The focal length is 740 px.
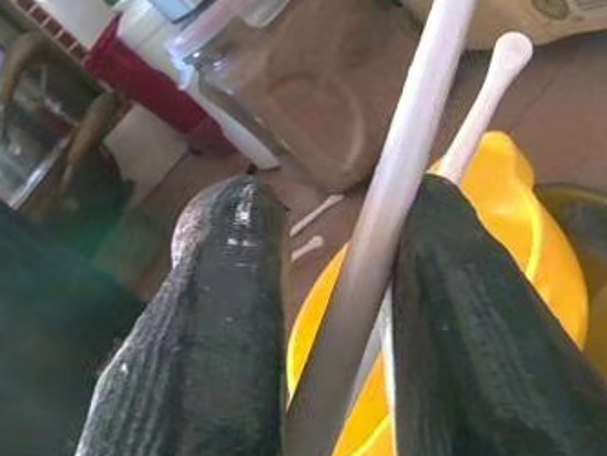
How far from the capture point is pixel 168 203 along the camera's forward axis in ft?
2.432

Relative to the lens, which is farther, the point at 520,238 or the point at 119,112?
the point at 119,112

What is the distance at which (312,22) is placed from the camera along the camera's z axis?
408mm

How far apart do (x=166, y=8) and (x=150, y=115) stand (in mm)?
344

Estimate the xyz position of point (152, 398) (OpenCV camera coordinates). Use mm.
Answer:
(-13, 14, 62)

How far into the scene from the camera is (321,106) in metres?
0.424

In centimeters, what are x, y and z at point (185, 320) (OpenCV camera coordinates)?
(-1.1, 0.8, 6.7)

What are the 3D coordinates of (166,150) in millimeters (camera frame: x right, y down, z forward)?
(-152, -87, 807)

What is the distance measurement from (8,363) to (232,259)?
38.4cm

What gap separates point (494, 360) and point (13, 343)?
39.9 centimetres

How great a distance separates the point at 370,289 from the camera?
3.43 inches

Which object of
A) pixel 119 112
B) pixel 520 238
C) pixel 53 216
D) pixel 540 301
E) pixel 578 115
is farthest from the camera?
pixel 119 112

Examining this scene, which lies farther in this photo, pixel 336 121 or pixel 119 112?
pixel 119 112

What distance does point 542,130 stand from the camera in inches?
14.09

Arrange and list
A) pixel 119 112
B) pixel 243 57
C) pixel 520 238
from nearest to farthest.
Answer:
pixel 520 238
pixel 243 57
pixel 119 112

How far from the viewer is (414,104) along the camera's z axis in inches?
3.61

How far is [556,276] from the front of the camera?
0.218m

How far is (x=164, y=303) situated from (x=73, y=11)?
80.0cm

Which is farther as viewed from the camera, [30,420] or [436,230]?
[30,420]

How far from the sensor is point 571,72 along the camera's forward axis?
0.370 m

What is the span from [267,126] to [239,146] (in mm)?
179

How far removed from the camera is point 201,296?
6.9cm
